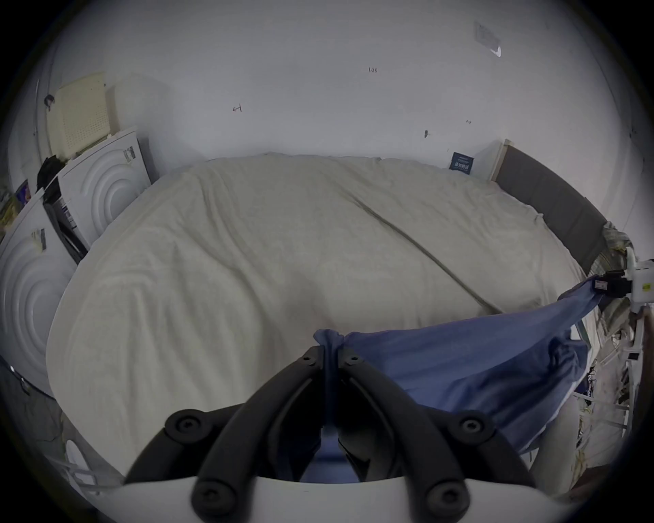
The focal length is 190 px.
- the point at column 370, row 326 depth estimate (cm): 26.6
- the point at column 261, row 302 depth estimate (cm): 28.0
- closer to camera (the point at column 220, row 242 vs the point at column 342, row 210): point at column 220, row 242
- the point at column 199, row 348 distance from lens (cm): 21.8
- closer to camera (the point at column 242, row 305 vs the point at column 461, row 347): point at column 461, row 347
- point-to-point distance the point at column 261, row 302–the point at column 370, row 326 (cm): 16.6
